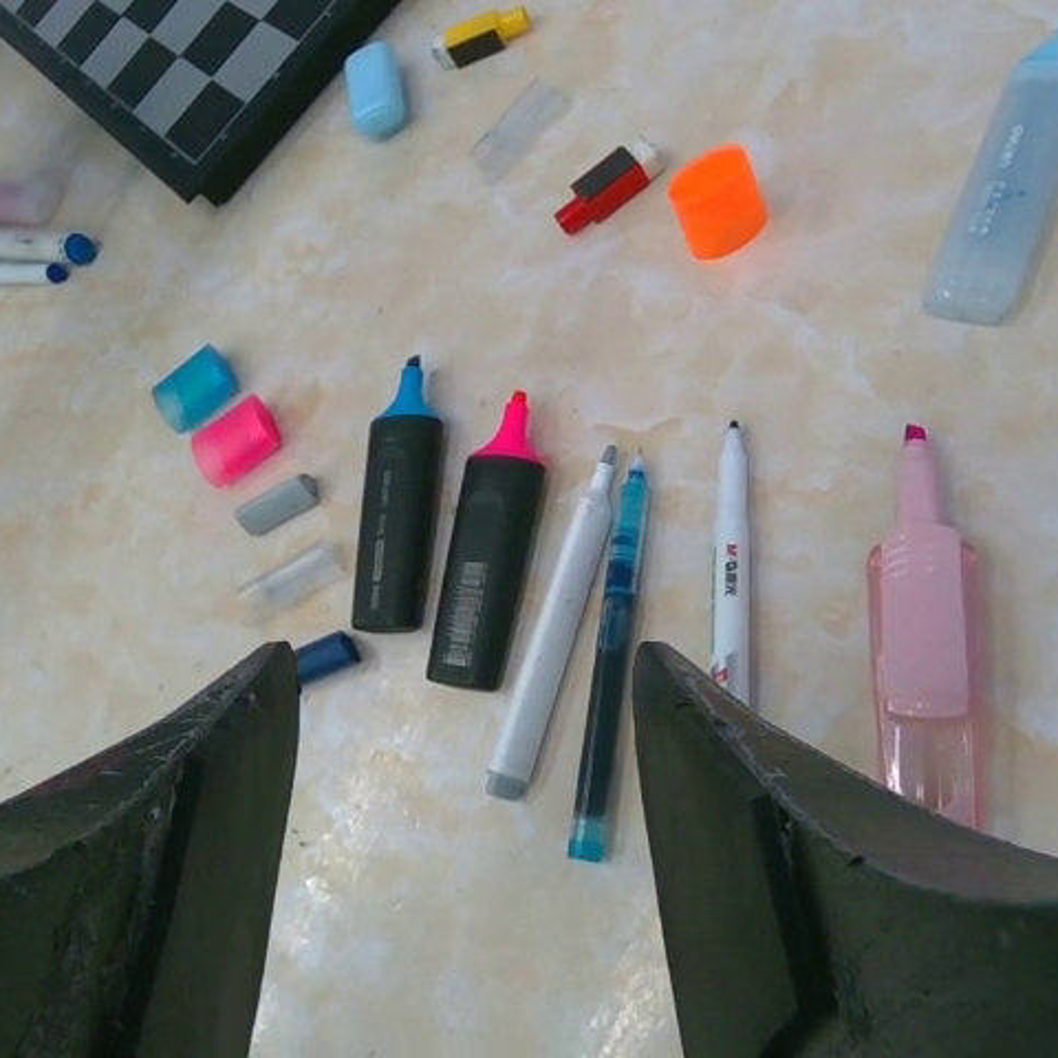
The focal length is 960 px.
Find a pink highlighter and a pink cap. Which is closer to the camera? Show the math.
Pink highlighter: pixel (922, 563), depth ≈ 24.2 cm
Pink cap: pixel (234, 441), depth ≈ 36.6 cm
Depths: 24.2 < 36.6
Closer: pink highlighter
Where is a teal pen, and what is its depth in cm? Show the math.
Pixel: (631, 527)
Opposite edges: (586, 861), (635, 456)
Size in the image = √((635 - 586)² + (861 - 456)²) = 408 px
Actual size ≈ 12.0 cm
Distance from the camera = focal length · actual size / size in the image = 960 · 12.0 / 408 = 28.2 cm
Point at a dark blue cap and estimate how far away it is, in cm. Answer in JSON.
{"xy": [325, 655], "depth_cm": 31.7}
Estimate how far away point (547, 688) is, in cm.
28.1
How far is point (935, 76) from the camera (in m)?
0.301
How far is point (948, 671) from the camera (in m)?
0.231
